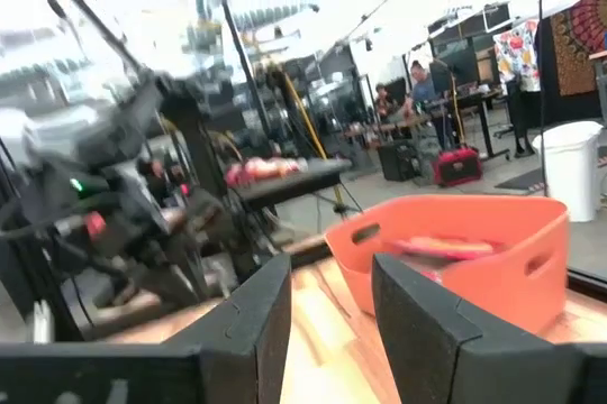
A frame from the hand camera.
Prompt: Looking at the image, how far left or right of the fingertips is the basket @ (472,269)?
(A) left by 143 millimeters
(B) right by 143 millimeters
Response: (B)

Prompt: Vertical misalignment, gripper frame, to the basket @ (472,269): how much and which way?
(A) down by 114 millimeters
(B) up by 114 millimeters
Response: (A)

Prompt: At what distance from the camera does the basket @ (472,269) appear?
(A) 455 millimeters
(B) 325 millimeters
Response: (B)

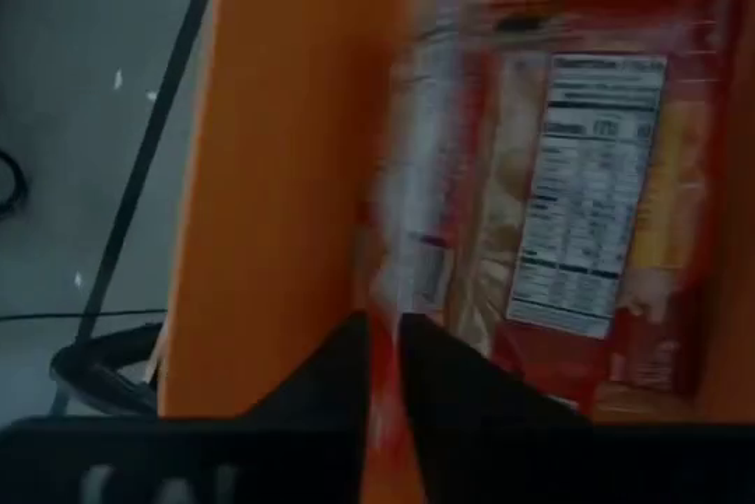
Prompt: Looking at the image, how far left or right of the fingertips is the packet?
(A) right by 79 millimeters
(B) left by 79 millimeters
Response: (A)

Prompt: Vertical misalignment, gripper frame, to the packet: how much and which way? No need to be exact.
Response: up by 11 millimeters

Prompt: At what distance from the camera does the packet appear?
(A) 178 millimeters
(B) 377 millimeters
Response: (A)

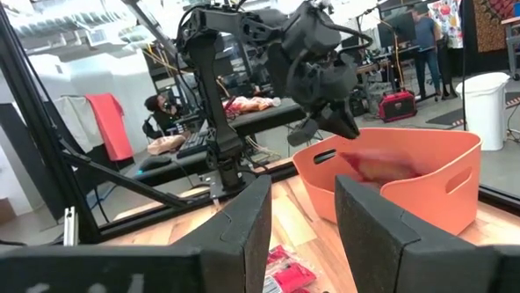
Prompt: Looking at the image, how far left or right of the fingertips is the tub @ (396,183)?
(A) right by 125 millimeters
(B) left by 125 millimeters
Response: (A)

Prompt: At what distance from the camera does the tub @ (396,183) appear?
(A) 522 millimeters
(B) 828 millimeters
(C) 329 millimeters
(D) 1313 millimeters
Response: (C)

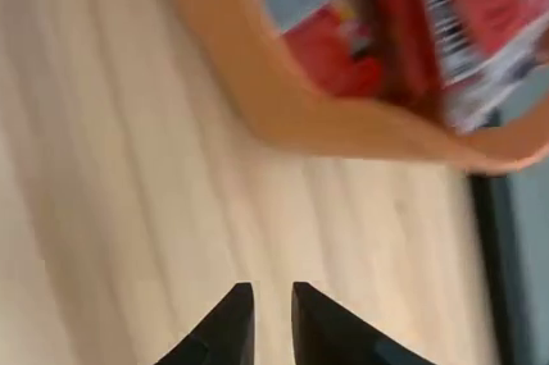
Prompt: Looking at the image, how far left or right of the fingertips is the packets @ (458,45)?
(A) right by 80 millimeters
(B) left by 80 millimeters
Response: (A)

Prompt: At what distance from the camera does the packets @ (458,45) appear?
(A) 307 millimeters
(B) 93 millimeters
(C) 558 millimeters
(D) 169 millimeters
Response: (D)

